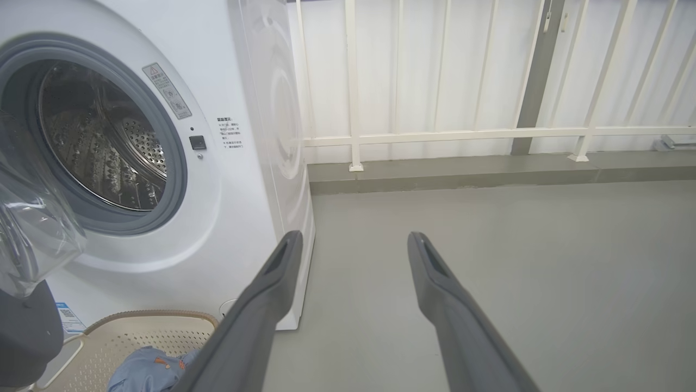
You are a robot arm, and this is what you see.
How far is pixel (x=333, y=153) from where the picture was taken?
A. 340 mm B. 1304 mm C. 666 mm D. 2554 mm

B

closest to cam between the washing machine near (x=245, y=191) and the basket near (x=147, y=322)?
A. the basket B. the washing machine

B

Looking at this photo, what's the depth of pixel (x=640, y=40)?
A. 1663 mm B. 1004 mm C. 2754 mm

B

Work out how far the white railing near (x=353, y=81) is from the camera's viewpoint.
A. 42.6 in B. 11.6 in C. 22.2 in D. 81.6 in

A

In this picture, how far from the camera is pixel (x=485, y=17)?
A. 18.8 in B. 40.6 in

B

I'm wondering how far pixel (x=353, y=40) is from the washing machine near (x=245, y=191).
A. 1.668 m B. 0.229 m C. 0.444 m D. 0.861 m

D

